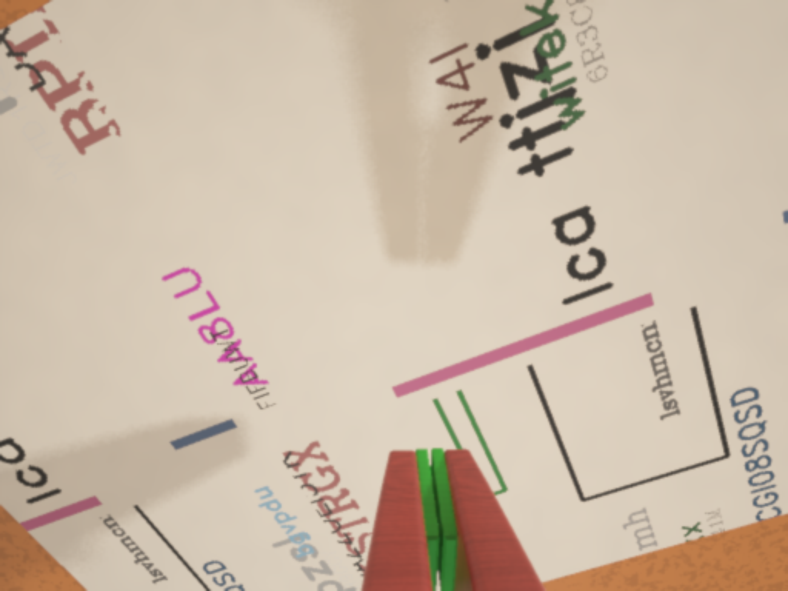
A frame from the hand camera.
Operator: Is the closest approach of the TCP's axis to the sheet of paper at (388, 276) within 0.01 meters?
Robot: No.
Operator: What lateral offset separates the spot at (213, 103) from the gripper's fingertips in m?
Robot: Left: 0.046 meters.
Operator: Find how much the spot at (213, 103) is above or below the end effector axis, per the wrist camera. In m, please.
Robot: Up: 0.067 meters.
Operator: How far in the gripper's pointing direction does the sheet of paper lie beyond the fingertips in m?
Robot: 0.043 meters.
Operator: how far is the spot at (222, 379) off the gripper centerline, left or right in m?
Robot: Left: 0.054 meters.
